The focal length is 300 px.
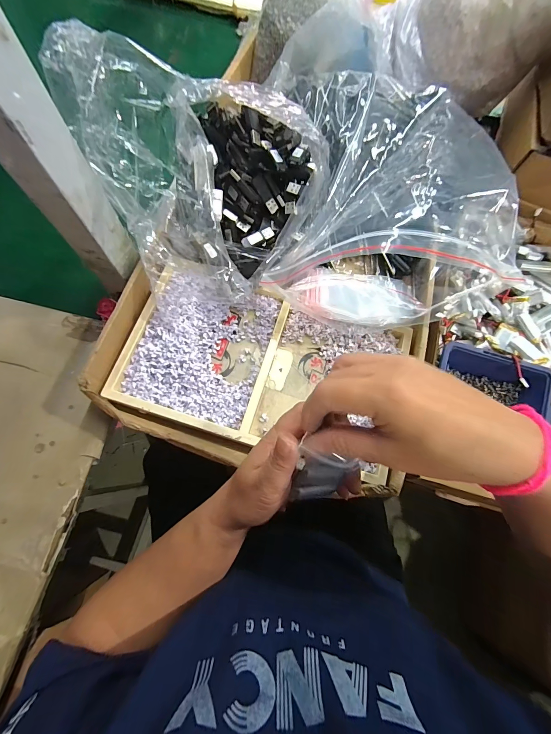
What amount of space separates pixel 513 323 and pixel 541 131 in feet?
0.747

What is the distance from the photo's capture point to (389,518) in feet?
3.400

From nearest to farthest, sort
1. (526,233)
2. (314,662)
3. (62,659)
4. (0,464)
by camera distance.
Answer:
(314,662)
(62,659)
(0,464)
(526,233)

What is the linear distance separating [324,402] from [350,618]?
0.633 ft

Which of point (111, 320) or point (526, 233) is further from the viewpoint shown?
point (526, 233)

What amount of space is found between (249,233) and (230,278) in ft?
0.201

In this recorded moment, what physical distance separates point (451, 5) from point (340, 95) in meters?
0.170

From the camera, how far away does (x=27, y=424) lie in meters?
0.353

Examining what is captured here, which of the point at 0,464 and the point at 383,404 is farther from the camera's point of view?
the point at 0,464

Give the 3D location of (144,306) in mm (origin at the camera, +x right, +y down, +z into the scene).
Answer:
(-159, -74, 368)

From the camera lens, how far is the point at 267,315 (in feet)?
1.265

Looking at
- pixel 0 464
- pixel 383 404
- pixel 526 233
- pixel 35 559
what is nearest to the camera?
pixel 383 404

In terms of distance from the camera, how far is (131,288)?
34.3cm

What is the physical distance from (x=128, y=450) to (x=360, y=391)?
1071 millimetres

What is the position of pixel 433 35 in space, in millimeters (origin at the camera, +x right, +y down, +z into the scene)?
(207, -436, 397)

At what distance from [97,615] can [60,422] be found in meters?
0.204

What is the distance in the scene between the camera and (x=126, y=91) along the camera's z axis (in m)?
0.259

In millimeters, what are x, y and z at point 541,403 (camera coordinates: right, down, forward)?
(289, 39, 328)

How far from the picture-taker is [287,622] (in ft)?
0.699

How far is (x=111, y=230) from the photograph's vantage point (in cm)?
30.6

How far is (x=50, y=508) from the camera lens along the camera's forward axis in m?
0.323

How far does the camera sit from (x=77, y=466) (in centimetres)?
33.7

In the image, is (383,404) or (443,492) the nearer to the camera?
(383,404)
